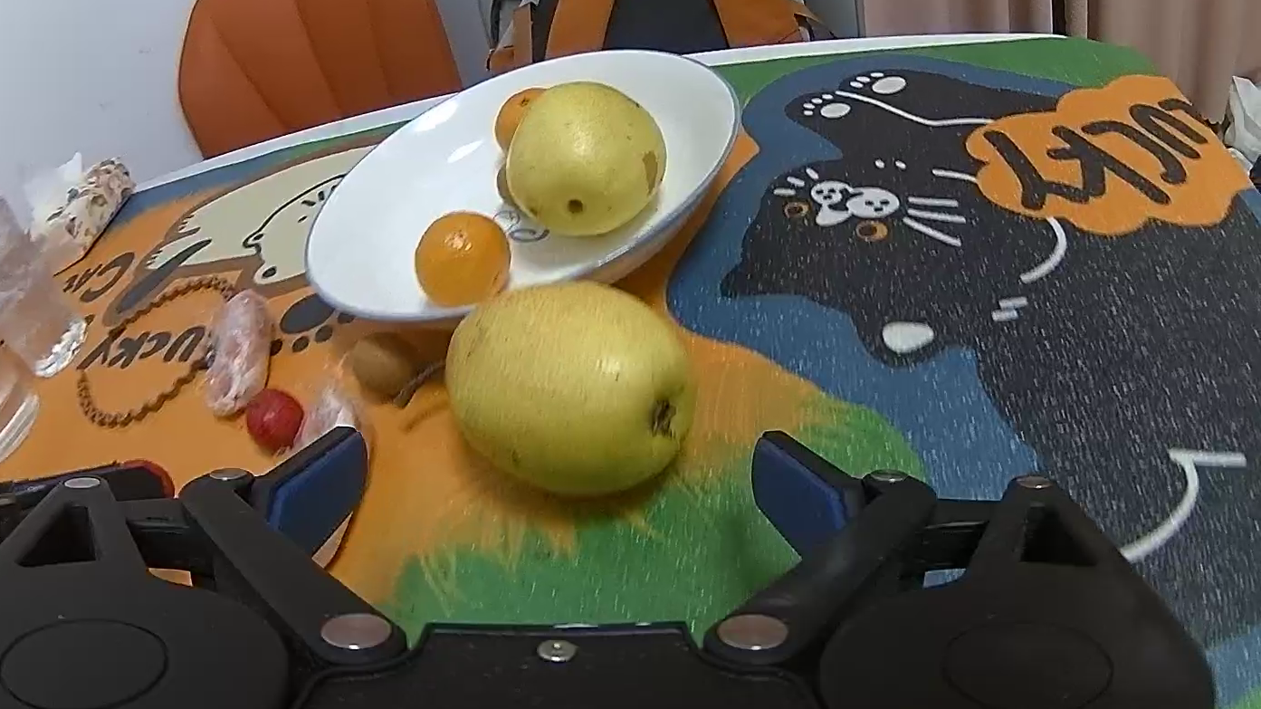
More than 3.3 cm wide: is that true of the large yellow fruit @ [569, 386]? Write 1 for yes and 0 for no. 1
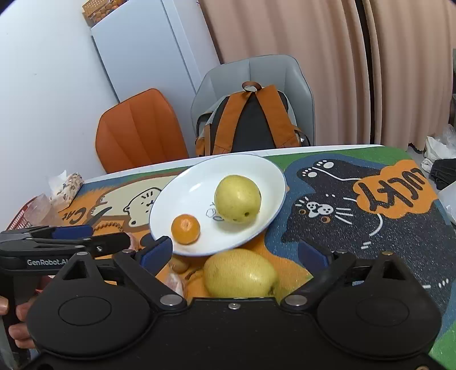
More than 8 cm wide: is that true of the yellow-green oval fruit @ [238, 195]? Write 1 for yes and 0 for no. 0
